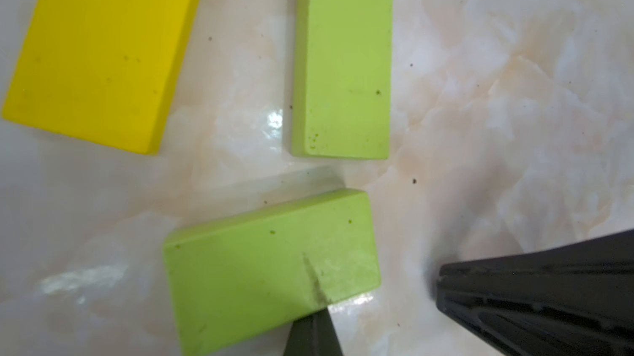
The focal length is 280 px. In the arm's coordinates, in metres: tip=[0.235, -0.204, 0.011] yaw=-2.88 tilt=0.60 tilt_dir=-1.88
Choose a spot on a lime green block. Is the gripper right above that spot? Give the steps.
Lime green block: at (341, 90)
Spot straight below the gripper: (310, 316)
Gap right in the image ≈ 0.004 m
Gap up in the image ≈ 0.070 m
Image right, in the arm's axes = (cos(yaw), sin(yaw)) = (cos(-2.88), sin(-2.88)) = (-0.966, -0.259)
Image up, in the arm's axes = (-sin(yaw), cos(yaw)) = (0.259, -0.966)
Move = gap right · image right + gap up · image up = 0.004 · (-0.966, -0.259) + 0.070 · (0.259, -0.966) = (0.014, -0.069) m
New position = tip + move = (0.235, -0.204) + (0.014, -0.069) = (0.249, -0.273) m
Distance to move = √(0.014² + (-0.069)²) = 0.070 m
Lined up (within 0.02 m)? 0.070 ≥ 0.02, so no
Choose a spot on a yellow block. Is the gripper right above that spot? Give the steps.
Yellow block: at (99, 65)
Spot straight below the gripper: (310, 316)
Gap right in the image ≈ -0.058 m
Gap up in the image ≈ 0.071 m
Image right, in the arm's axes = (cos(yaw), sin(yaw)) = (cos(-2.88), sin(-2.88)) = (-0.966, -0.259)
Image up, in the arm's axes = (-sin(yaw), cos(yaw)) = (0.259, -0.966)
Move = gap right · image right + gap up · image up = -0.058 · (-0.966, -0.259) + 0.071 · (0.259, -0.966) = (0.074, -0.054) m
New position = tip + move = (0.235, -0.204) + (0.074, -0.054) = (0.309, -0.258) m
Distance to move = √(0.074² + (-0.054)²) = 0.092 m
Lined up (within 0.02 m)? 0.092 ≥ 0.02, so no
